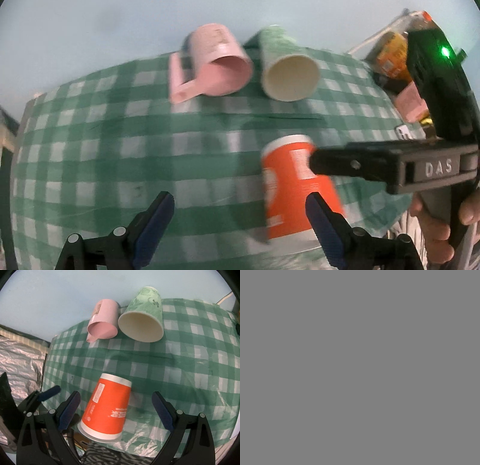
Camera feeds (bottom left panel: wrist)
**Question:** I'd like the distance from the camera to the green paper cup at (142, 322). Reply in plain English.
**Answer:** The distance from the camera to the green paper cup at (142, 322) is 0.18 meters.

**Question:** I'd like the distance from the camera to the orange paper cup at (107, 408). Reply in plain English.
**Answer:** The distance from the camera to the orange paper cup at (107, 408) is 0.12 meters.

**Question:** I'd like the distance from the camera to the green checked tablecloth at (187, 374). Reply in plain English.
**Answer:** The distance from the camera to the green checked tablecloth at (187, 374) is 0.14 meters.

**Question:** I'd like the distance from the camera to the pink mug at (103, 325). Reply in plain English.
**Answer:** The distance from the camera to the pink mug at (103, 325) is 0.23 meters.

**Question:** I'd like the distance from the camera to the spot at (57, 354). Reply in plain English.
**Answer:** The distance from the camera to the spot at (57, 354) is 0.36 meters.

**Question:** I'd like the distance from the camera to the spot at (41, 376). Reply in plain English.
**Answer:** The distance from the camera to the spot at (41, 376) is 0.51 meters.

